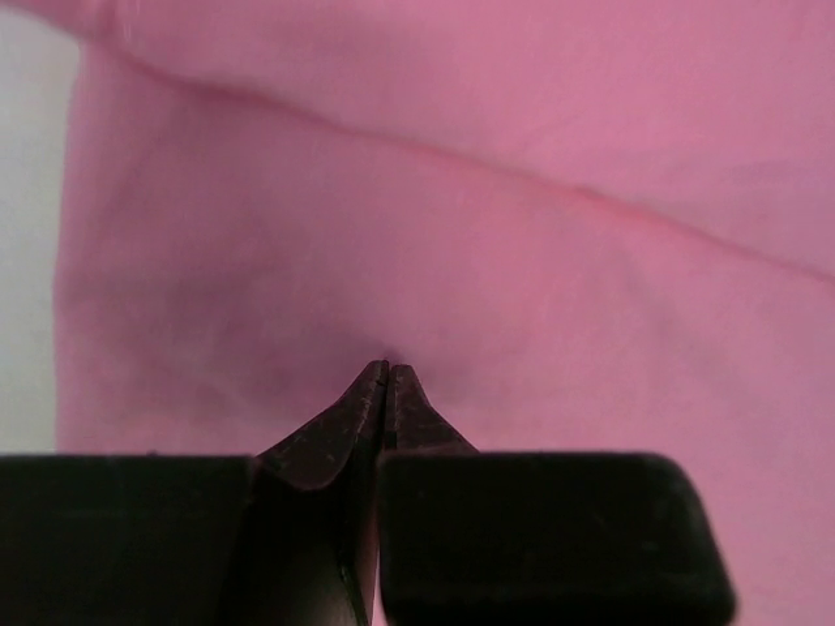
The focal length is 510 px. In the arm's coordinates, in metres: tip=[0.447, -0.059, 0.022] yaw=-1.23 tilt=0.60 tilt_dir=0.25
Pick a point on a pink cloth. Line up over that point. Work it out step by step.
Pink cloth: pixel (557, 205)
Where the gripper would land: (389, 369)
Gap right in the picture ≈ 0.046 m
Gap up in the picture ≈ 0.048 m
Picture right, in the arm's axes = (cos(yaw), sin(yaw)) = (cos(-1.23), sin(-1.23)) = (0.334, -0.942)
Picture up, in the arm's axes = (-sin(yaw), cos(yaw)) = (0.942, 0.334)
Move = gap right × picture right + gap up × picture up = 0.046 × (0.334, -0.942) + 0.048 × (0.942, 0.334) = (0.061, -0.027) m
Goal = tip + move = (0.447, -0.059) + (0.061, -0.027) = (0.508, -0.086) m
Distance to move = √(0.061² + (-0.027)²) = 0.067 m
Already lined up (within 0.02 m)? 0.067 ≥ 0.02, so no
